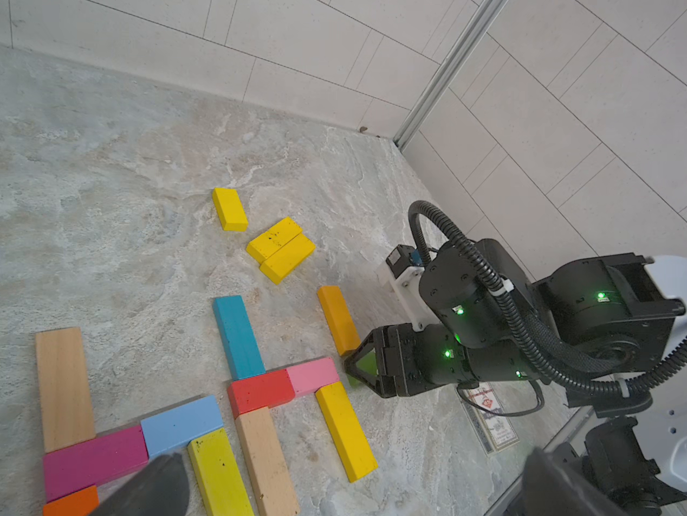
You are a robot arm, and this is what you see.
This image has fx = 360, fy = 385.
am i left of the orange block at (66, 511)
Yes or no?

No

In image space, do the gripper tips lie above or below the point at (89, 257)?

Below

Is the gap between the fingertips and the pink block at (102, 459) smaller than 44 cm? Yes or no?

Yes

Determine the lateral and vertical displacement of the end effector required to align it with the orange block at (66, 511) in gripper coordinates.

Left 18.9 cm and down 15.4 cm

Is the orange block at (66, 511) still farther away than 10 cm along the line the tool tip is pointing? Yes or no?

No

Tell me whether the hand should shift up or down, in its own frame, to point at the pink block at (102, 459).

Down

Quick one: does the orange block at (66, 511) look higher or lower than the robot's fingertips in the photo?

Lower

